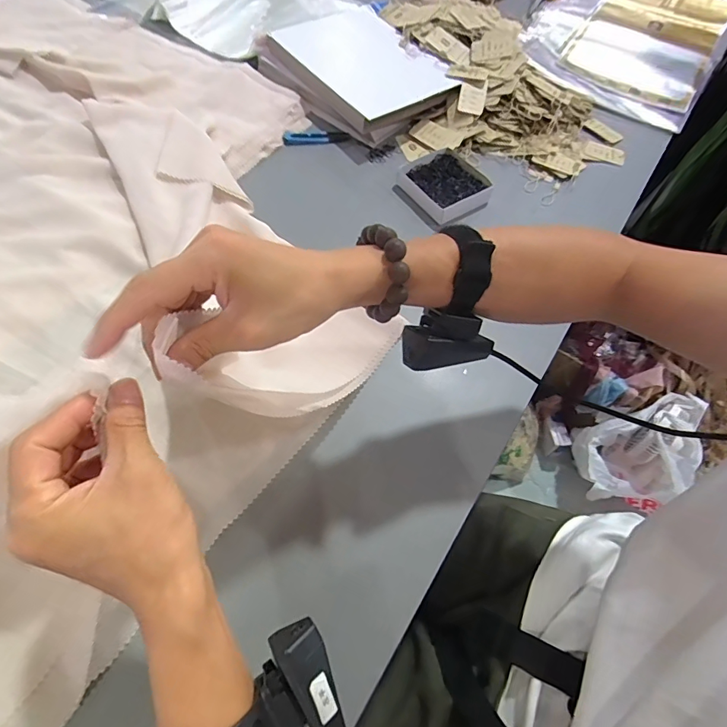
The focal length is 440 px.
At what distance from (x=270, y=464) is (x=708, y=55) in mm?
1144

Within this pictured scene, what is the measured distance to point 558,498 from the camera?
3.757 ft

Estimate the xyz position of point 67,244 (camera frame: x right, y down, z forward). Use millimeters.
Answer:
(-359, -144, 540)

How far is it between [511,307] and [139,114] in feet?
1.979

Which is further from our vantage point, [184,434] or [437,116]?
[437,116]

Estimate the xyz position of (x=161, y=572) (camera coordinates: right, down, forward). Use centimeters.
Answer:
(-10.7, 11.1, 23.3)

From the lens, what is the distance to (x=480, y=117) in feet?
2.312

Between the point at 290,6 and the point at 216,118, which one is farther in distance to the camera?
the point at 290,6

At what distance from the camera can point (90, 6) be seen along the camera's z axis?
86.6 centimetres

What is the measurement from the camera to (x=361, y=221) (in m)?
0.680

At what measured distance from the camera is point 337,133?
0.722 metres

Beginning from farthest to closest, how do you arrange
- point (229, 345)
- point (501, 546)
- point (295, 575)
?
1. point (501, 546)
2. point (295, 575)
3. point (229, 345)

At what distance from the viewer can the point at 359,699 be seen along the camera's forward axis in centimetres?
35.7

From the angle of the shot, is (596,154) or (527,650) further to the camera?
(596,154)

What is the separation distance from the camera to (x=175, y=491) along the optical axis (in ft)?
0.825

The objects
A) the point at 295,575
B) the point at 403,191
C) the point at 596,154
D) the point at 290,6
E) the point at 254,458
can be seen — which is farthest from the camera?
the point at 290,6

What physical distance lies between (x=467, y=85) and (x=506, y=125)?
8.7 cm

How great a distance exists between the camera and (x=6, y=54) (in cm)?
71.6

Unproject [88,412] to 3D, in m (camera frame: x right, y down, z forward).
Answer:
(-0.156, 0.028, 0.251)

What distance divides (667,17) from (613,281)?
1.062m

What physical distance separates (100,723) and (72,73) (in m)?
0.823

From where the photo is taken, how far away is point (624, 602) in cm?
32.9

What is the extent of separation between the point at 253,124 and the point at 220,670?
27.33 inches
